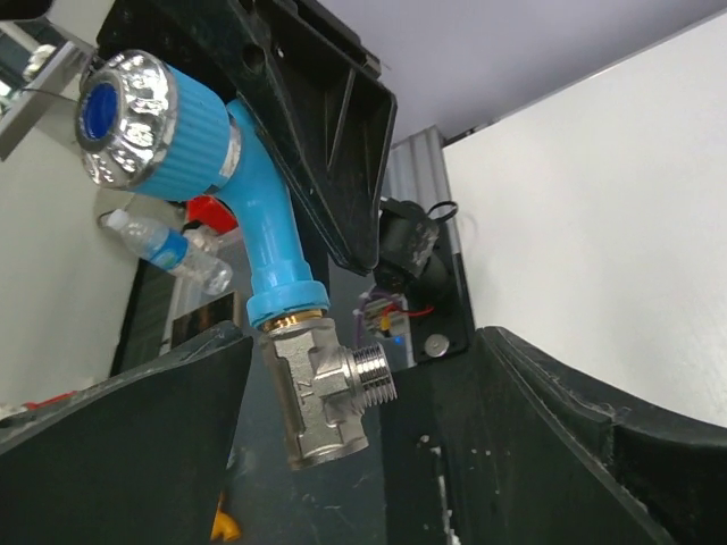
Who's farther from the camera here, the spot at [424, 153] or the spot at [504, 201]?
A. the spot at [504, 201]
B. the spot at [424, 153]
B

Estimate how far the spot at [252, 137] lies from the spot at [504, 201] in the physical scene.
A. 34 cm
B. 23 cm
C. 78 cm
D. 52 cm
D

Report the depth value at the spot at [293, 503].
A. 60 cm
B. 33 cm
A

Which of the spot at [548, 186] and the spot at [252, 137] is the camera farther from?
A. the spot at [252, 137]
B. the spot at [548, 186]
B

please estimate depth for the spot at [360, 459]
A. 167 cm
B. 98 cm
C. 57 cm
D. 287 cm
C

